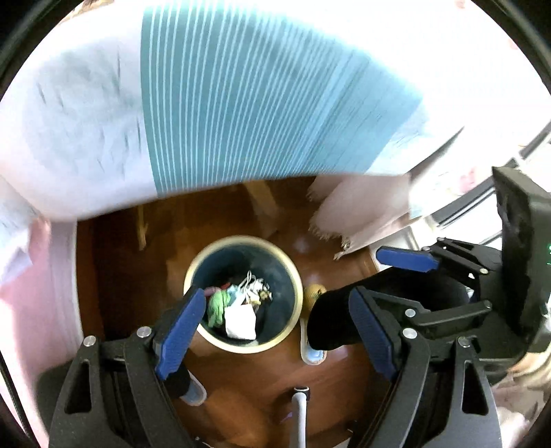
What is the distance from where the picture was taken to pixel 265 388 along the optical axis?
52.1cm

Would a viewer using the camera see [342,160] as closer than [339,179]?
Yes

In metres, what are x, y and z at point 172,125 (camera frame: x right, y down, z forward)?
(-0.060, -0.063, 0.103)

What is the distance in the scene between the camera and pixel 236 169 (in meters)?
0.161

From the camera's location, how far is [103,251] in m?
0.540

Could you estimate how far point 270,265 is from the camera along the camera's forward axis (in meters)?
0.501

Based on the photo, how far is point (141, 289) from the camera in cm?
54.4

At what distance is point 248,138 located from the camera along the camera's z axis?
137 mm

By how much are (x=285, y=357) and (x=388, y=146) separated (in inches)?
24.58

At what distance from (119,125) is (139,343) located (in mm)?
111

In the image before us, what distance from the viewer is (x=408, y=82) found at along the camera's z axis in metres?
0.120

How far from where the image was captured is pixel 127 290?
526 millimetres

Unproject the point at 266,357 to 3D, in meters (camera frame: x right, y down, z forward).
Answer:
(-0.024, 0.380, 0.567)

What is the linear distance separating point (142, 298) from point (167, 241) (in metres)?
0.208

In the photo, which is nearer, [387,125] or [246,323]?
[387,125]

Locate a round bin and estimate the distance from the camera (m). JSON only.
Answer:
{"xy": [296, 276], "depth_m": 0.446}

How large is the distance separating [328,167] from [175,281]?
1.875ft

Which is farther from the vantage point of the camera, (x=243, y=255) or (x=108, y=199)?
(x=243, y=255)
